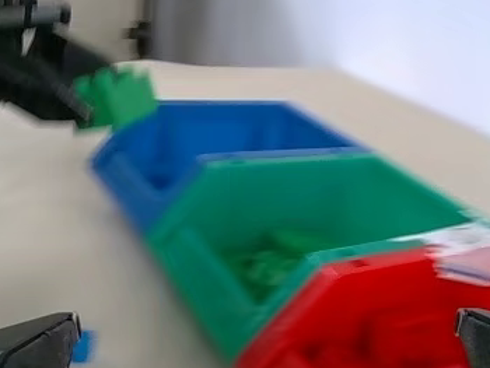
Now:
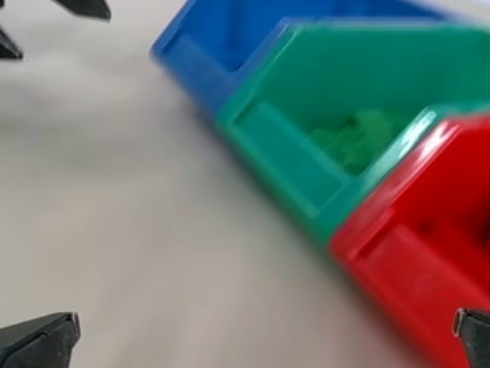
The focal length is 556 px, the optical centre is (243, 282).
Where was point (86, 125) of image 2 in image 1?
[27, 235]
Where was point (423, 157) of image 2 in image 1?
[308, 297]
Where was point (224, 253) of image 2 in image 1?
[149, 366]
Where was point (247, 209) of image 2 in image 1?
[170, 320]
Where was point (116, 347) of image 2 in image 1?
out of view
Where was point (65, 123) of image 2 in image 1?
[8, 234]
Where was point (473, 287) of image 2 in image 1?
out of view
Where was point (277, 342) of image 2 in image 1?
out of view
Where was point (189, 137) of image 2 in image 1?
[122, 247]
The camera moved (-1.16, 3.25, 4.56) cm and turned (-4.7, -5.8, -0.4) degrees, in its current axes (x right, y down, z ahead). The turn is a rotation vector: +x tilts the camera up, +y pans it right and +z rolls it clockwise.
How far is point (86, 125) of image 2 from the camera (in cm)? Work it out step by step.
Same point in image 1: (27, 235)
Lens distortion: small
With the camera's turn undone = (27, 235) rotated by (4.7, 5.8, 0.4) degrees = (88, 190)
Parallax in y = 190 − 125 = 65 px
Pixels from centre = 190 − 282 = -92 px
Depth = (focal length × move down − pixels from centre × move ahead) ÷ parallax = (556 × 3.25 − (-92) × 4.56) ÷ 65 = (1807 − (-419.52)) ÷ 65 = 2226.52 ÷ 65 = 34.3 cm
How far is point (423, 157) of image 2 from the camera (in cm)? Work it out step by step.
Same point in image 1: (308, 297)
Lens distortion: small
With the camera's turn undone = (308, 297) rotated by (4.7, 5.8, 0.4) degrees = (366, 252)
Parallax in y = 252 − 157 = 95 px
Pixels from centre = 252 − 282 = -30 px
Depth = (focal length × move down − pixels from centre × move ahead) ÷ parallax = (556 × 3.25 − (-30) × 4.56) ÷ 95 = (1807 − (-136.8)) ÷ 95 = 1943.8 ÷ 95 = 20.5 cm
